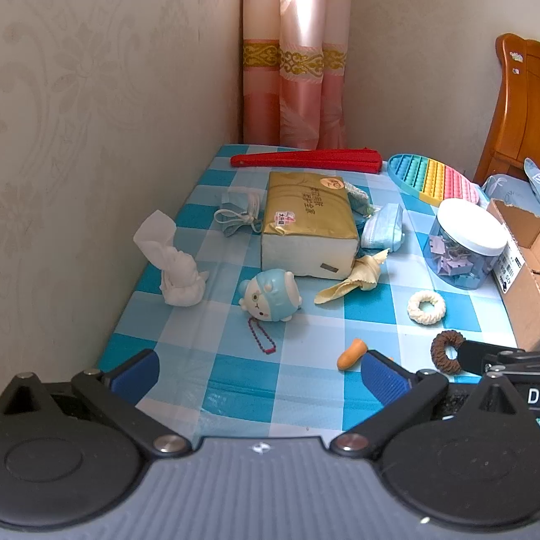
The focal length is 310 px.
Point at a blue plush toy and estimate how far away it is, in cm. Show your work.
Location: (269, 295)
Edge pixels: (241, 295), (299, 295)
Span in pixels = 299 - 241 = 58 px
True span ≈ 5.1 cm
Distance from the camera = focal length * true span / span in pixels = 310 * 5.1 / 58 = 27.3 cm
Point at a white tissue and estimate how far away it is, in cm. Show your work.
Location: (182, 283)
Edge pixels: (143, 222), (197, 303)
Span in pixels = sqrt((197 - 143)^2 + (303 - 222)^2) = 97 px
True span ≈ 9.1 cm
Distance from the camera = focal length * true span / span in pixels = 310 * 9.1 / 97 = 29.1 cm
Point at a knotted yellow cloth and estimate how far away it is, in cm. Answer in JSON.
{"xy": [366, 271], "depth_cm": 30.6}
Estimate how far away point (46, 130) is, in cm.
15.0
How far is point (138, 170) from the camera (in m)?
0.290
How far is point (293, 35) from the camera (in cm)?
46.5
